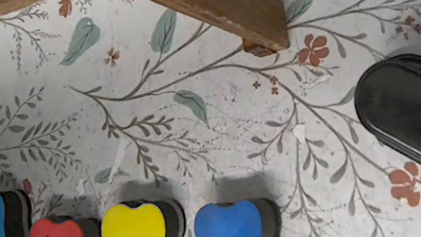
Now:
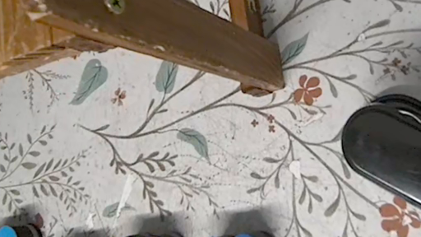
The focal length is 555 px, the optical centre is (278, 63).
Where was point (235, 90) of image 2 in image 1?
[237, 50]
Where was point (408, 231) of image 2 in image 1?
[419, 199]
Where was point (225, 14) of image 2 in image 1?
out of view
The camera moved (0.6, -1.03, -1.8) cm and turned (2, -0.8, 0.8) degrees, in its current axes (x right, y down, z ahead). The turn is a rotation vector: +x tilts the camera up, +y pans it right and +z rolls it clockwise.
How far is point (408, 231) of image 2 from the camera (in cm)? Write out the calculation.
Same point in image 1: (419, 199)
Lens distortion: small, but non-square pixels can throw off triangulation
Estimated depth ≈ 26.5 cm
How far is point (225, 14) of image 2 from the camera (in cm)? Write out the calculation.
Same point in image 1: out of view, so can't triangulate
Estimated depth ≈ 32.3 cm
